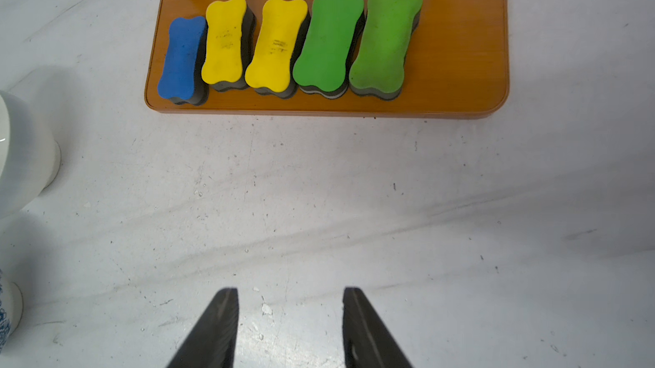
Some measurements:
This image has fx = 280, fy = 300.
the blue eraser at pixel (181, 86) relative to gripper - left by 9.3 centimeters; up by 2.3 centimeters; forward by 17.0 centimeters
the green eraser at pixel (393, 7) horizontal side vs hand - right
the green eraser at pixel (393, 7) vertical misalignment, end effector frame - up by 8.0 centimeters
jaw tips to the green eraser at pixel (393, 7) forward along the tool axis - 15.1 centimeters
